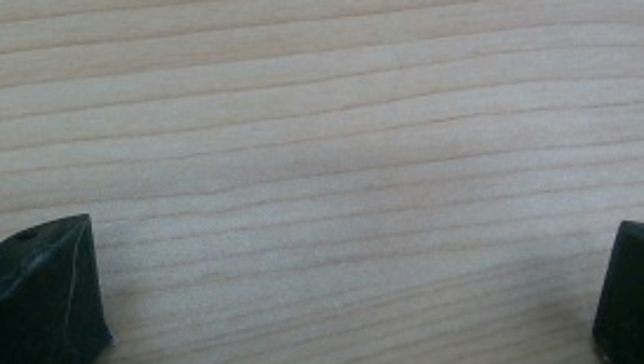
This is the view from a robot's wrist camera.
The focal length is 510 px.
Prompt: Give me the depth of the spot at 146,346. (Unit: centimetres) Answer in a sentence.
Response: In this image, the depth of the spot at 146,346 is roughly 9.4 cm.

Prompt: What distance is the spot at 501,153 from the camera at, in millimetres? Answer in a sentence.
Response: The distance from the camera to the spot at 501,153 is 118 mm.

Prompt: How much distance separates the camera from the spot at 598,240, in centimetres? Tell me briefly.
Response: The depth of the spot at 598,240 is 10.9 cm.

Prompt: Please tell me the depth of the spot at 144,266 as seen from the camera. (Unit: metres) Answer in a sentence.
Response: The range from the camera to the spot at 144,266 is 0.102 m.

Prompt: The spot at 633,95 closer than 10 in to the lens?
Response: yes

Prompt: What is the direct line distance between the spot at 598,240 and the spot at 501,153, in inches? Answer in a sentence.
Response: The actual distance between the spot at 598,240 and the spot at 501,153 is close to 1.1 in.

